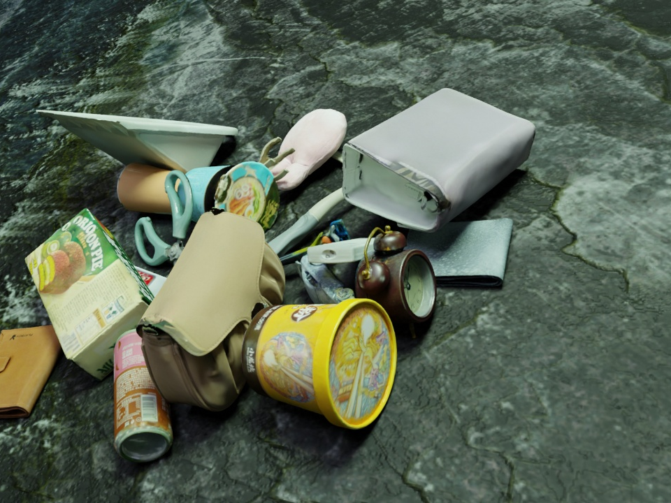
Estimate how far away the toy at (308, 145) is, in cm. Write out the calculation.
Edge pixels: (343, 114), (276, 182)
Real size ≈ 14.1 cm
Apparent size = √((343 - 276)² + (182 - 114)²) = 95 px
Focal length ≈ 640 px
Depth = focal length × real size / apparent size = 640 × 14.1 / 95 = 95.0 cm
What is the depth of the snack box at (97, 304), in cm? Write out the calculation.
Edge pixels: (29, 253), (111, 370)
Real size ≈ 18.5 cm
Apparent size = √((111 - 29)² + (370 - 253)²) = 143 px
Depth = focal length × real size / apparent size = 640 × 18.5 / 143 = 82.8 cm
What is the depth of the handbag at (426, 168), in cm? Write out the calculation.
Edge pixels: (353, 205), (514, 116)
Real size ≈ 22.1 cm
Apparent size = √((514 - 353)² + (205 - 116)²) = 184 px
Depth = focal length × real size / apparent size = 640 × 22.1 / 184 = 76.9 cm
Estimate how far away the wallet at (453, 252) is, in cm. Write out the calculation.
Edge pixels: (407, 246), (509, 246)
Real size ≈ 11.6 cm
Apparent size = 509 - 407 = 102 px
Depth = focal length × real size / apparent size = 640 × 11.6 / 102 = 72.8 cm
